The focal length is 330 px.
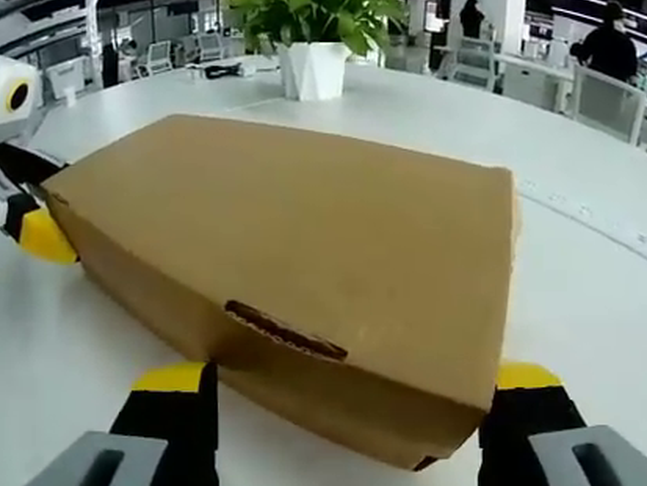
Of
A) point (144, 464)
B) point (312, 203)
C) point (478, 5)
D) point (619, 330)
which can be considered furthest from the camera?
point (478, 5)

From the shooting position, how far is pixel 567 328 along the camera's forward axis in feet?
0.603

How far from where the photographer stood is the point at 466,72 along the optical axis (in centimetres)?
262.1

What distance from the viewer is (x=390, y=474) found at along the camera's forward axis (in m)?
0.128

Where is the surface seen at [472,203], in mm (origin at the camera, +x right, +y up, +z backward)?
(69, 18, -141)

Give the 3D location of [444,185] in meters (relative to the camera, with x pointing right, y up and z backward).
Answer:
(0.059, 0.028, -0.153)

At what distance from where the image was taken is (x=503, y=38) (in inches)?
151.04

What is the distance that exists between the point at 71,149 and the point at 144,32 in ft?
21.385

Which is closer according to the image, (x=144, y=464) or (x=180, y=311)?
(x=144, y=464)

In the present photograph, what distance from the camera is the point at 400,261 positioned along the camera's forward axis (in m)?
0.114

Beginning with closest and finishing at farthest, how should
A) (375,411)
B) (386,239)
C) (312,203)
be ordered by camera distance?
(375,411) → (386,239) → (312,203)

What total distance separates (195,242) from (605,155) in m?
0.712

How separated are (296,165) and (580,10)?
6752 millimetres

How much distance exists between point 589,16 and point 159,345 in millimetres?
6863

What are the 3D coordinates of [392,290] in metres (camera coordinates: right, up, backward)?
(0.022, -0.016, -0.104)

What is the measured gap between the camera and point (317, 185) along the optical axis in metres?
0.157

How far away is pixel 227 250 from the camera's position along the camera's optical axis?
124mm

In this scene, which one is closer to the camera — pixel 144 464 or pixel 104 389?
pixel 144 464

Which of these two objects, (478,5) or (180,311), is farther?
(478,5)

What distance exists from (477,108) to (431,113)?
156 mm

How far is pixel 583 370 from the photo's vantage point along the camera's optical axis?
6.07 inches

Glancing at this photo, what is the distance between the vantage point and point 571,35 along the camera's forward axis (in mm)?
3644

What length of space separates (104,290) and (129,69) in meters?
5.943
